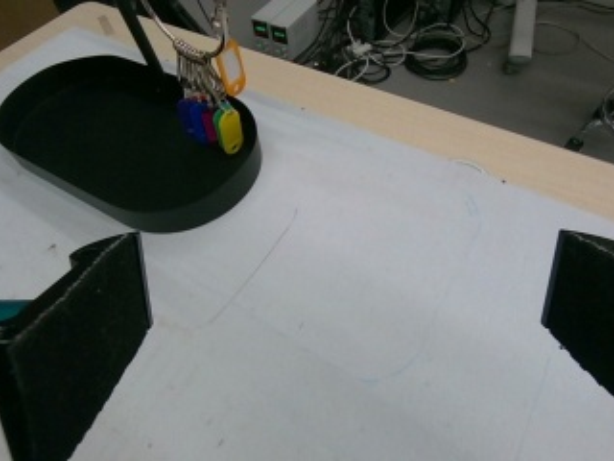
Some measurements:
deeper object, the tags located at (212, 120) vs pixel (501, 24): Pixel (501, 24)
estimated depth of pixel (23, 254): 34.8 centimetres
true distance the tags located at (212, 120) to pixel (501, 24): 165.7 centimetres
pixel (231, 356) z distance from camera: 28.2 centimetres
pixel (534, 95) distance from viewpoint: 137.0 centimetres
camera range to pixel (261, 335): 28.9 centimetres
line length pixel (361, 413) to pixel (261, 335): 8.3 centimetres
pixel (361, 413) depth estimate: 25.4 centimetres
